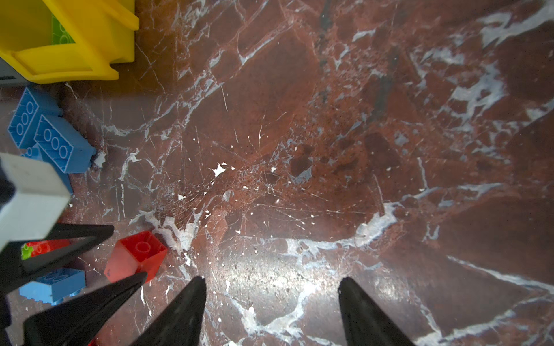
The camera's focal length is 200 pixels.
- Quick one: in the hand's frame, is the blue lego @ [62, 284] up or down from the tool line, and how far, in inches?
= down 4.6
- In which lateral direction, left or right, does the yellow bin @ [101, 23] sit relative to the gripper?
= left
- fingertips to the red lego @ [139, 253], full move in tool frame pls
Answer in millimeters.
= left 120, down 51 and forward 65
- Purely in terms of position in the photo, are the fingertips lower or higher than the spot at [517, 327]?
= higher
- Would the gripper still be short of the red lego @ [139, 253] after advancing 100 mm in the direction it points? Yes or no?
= no
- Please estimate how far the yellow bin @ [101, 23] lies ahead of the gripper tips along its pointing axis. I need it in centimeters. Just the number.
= 13.5
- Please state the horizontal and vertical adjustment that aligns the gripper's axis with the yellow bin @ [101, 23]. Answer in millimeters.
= left 144 and up 120
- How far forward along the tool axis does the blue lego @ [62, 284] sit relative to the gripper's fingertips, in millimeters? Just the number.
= 82
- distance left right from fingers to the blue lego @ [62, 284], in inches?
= left 9.4
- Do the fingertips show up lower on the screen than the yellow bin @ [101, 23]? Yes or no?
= yes
